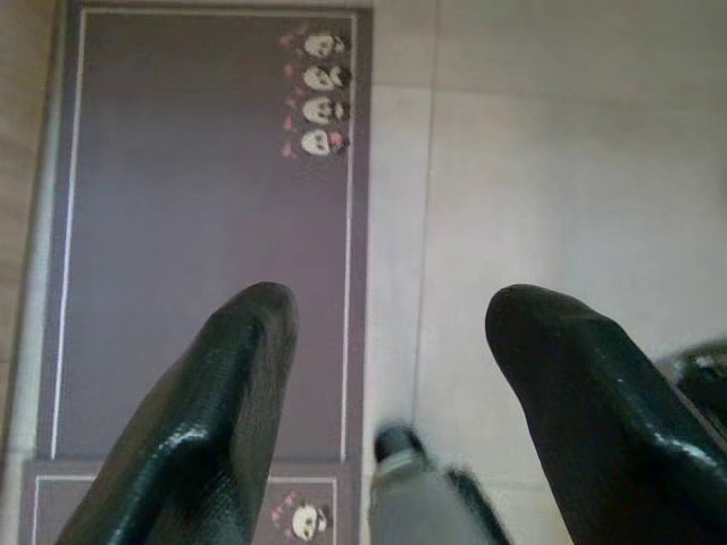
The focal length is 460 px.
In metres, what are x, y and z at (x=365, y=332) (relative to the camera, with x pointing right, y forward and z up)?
(-0.001, 0.648, -0.088)

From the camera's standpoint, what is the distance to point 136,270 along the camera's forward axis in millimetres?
658

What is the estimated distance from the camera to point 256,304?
79mm

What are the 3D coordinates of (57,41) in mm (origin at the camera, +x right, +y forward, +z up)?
(-458, 681, 339)

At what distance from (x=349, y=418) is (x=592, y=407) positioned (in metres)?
0.607

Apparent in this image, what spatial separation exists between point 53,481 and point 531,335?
0.769m

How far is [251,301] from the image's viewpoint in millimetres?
80

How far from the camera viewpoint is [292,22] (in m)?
0.687

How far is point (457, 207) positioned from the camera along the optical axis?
0.662 meters

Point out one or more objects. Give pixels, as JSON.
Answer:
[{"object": "grey floor mat", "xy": [192, 226]}]

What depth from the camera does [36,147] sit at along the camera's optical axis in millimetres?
650

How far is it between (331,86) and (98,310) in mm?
466

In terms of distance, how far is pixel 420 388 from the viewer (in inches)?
25.29

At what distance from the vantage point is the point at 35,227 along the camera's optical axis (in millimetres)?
656

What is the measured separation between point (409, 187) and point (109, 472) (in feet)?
2.073
